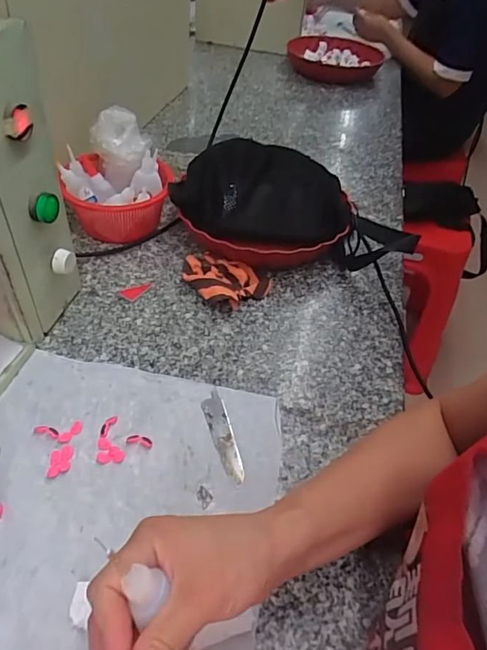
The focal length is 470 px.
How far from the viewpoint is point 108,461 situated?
41.3cm

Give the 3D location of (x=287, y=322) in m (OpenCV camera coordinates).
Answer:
(0.053, -0.003, 0.561)

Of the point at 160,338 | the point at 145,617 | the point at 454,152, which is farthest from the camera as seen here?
the point at 454,152

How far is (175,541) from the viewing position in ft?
0.837

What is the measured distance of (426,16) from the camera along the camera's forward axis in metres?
1.269

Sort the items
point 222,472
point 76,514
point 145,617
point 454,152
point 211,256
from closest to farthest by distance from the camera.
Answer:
1. point 145,617
2. point 76,514
3. point 222,472
4. point 211,256
5. point 454,152

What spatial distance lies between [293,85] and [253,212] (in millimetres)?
638

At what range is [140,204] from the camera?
587 mm

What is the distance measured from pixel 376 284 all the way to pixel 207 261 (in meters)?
0.227

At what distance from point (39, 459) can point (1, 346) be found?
5.21 inches

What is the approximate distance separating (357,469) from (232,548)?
12.2 cm

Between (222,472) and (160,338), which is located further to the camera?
(160,338)

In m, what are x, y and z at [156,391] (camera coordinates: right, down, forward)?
(-0.089, 0.068, 0.472)

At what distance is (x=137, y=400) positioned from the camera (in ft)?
1.521

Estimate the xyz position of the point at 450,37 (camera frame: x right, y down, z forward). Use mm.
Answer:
(534, -743, 1216)

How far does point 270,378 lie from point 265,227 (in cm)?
25.0

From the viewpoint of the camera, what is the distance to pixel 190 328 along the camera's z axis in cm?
53.8

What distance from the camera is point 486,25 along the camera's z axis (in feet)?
3.870

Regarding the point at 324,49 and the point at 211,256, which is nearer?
the point at 211,256

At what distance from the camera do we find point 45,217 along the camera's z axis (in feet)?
1.426

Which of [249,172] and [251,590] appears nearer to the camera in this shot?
[251,590]

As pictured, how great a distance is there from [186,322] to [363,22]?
1.325 m

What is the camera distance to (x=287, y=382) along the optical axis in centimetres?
49.8
